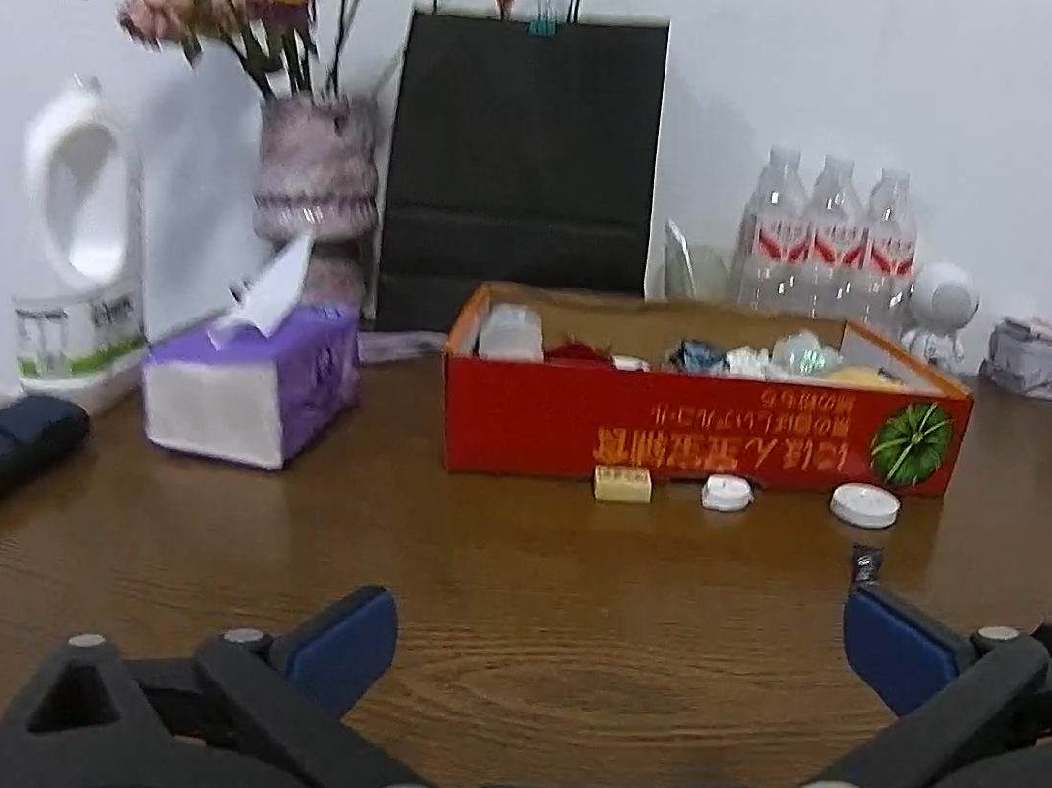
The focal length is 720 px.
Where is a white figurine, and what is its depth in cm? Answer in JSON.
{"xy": [940, 318], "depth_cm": 74.6}
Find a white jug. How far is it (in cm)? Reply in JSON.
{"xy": [81, 251], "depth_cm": 41.3}
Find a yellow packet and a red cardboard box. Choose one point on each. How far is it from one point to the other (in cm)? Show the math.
Yellow packet: pixel (622, 485), depth ≈ 40.3 cm
Red cardboard box: pixel (702, 435), depth ≈ 42.1 cm
Offset in the image plane ≈ 5.4 cm
Depth offset = 42.1 − 40.3 = 1.8 cm
Straight-line distance = √(offset in the image plane² + depth offset²) = √(5.4² + 1.8²) = 5.7 cm
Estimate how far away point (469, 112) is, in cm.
62.4
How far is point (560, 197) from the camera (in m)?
0.65
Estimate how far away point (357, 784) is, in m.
0.06
